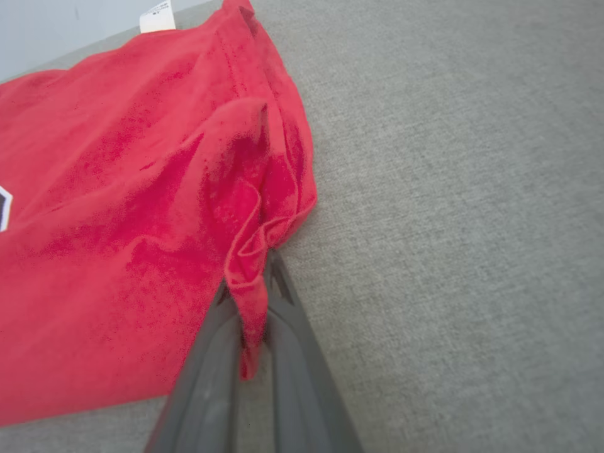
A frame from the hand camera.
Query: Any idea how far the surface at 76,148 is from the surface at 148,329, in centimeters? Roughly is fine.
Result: roughly 12 centimeters
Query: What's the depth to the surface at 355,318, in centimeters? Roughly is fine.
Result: roughly 10 centimeters
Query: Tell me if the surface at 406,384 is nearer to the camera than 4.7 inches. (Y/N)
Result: Y
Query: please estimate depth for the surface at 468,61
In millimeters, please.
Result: roughly 162 millimeters
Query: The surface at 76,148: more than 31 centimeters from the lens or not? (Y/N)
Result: N
